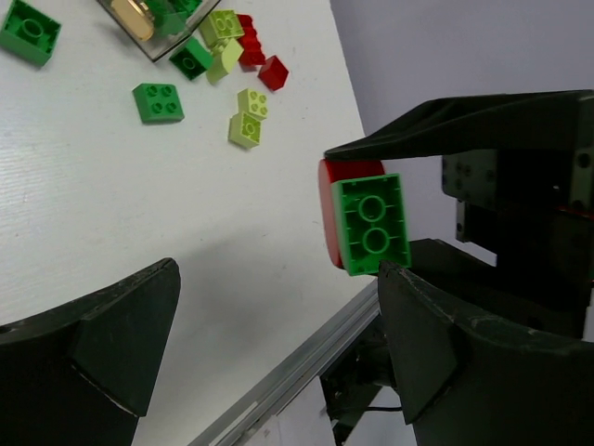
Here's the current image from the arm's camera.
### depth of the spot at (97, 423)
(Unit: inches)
Its depth is about 3.4 in.

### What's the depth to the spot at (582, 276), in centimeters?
The spot at (582, 276) sits about 15.5 cm away.

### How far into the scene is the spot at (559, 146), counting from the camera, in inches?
Maybe 5.5 in.

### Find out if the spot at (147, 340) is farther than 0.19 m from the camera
no

